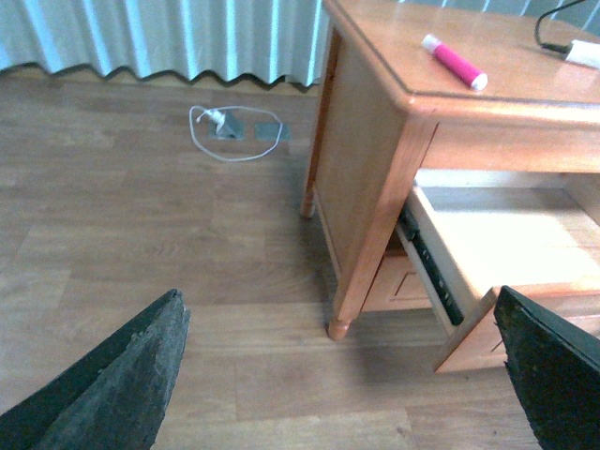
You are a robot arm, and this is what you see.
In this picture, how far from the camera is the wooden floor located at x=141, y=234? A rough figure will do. 88 cm
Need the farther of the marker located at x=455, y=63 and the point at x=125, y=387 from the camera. the marker located at x=455, y=63
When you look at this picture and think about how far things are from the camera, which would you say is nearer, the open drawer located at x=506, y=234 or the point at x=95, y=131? the open drawer located at x=506, y=234
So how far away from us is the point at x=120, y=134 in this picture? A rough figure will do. 118 cm
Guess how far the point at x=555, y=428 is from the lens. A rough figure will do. 8 cm
